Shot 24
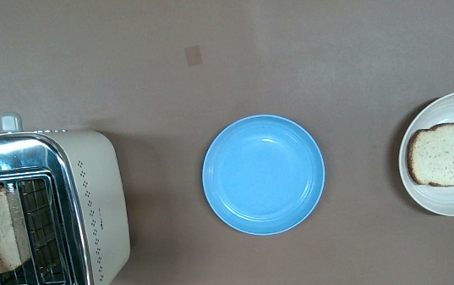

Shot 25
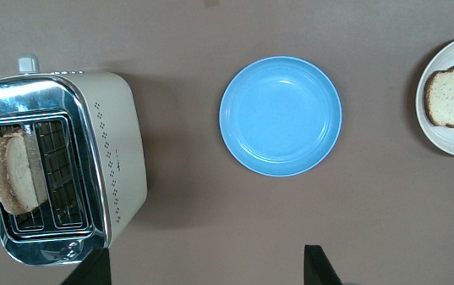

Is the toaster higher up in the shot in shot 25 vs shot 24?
yes
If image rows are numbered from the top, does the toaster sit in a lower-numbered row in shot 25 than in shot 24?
yes
